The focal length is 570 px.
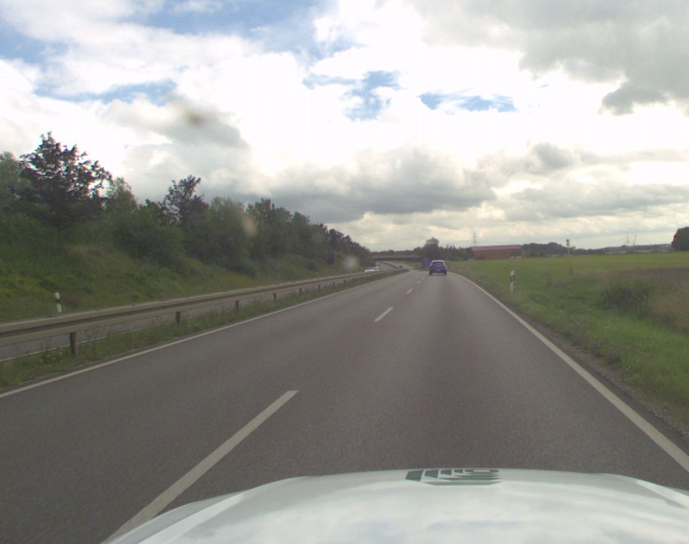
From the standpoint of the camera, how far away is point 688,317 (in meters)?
11.6

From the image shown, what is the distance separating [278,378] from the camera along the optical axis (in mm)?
7774

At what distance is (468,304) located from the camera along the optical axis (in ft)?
61.4

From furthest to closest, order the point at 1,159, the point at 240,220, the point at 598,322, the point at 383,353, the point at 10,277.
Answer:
the point at 240,220 > the point at 1,159 > the point at 10,277 > the point at 598,322 > the point at 383,353

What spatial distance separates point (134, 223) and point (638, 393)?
4696 cm

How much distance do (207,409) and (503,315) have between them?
10063mm

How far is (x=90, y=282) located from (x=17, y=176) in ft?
47.5

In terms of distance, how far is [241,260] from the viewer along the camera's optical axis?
62062 mm

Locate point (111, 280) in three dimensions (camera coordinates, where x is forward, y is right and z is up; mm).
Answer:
(40299, -14529, -447)

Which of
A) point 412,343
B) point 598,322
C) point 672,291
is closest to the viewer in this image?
point 412,343

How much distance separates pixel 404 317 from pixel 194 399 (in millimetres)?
8749

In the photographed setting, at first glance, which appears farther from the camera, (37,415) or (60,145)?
(60,145)

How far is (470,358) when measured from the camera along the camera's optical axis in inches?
335

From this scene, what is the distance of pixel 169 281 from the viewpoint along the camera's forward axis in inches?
1793

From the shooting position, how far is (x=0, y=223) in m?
47.8

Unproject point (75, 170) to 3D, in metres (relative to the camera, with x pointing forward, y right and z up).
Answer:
(38.93, -16.17, 6.34)

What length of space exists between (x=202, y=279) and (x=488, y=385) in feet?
152

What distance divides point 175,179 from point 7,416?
181 ft

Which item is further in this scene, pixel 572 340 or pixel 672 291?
pixel 672 291

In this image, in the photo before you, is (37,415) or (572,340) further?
(572,340)

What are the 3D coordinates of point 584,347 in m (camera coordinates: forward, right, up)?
(8.93, 4.00, -1.24)

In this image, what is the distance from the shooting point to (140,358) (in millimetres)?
10269

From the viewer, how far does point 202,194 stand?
199ft
